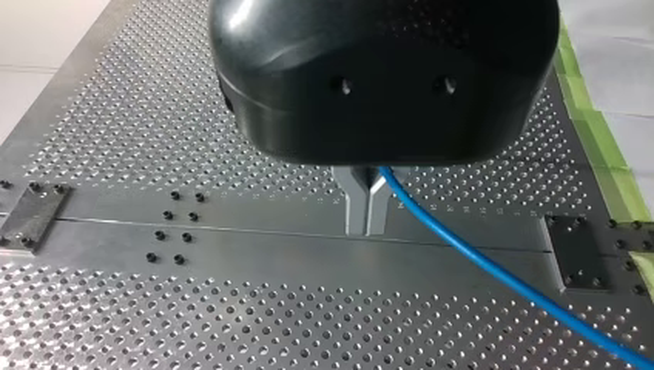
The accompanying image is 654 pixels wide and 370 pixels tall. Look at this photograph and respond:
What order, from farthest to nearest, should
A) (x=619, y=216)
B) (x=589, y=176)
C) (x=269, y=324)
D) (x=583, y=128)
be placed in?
(x=583, y=128) → (x=589, y=176) → (x=619, y=216) → (x=269, y=324)

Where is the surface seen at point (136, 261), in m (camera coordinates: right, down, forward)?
(-0.214, 0.067, 0.513)

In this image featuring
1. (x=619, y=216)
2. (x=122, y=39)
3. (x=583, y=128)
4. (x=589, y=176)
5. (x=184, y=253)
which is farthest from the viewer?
(x=122, y=39)

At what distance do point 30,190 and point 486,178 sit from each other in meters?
0.567

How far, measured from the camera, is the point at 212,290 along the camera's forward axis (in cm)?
49.3

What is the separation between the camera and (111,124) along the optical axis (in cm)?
65.9

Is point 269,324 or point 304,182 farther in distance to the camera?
point 304,182

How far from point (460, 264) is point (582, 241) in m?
0.147

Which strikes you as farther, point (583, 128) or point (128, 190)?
point (583, 128)

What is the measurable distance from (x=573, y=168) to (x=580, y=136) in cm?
7.3

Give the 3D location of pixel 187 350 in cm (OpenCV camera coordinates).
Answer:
(-13.8, 14.5, 44.9)

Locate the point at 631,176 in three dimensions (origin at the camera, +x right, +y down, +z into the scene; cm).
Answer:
(39.2, -3.0, 61.6)

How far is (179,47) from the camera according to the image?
789 mm

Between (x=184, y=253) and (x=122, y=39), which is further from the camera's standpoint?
(x=122, y=39)

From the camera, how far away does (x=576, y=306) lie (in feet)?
1.610

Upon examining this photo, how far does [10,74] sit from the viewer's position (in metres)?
0.736

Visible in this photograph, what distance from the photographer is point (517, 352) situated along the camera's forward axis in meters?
0.456

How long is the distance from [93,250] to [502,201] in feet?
1.583

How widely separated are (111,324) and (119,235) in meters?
0.112

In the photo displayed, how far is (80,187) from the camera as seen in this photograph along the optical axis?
1.908 ft

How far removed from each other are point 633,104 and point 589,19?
0.260m

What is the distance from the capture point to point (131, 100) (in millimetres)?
694

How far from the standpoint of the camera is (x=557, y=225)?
0.553 metres
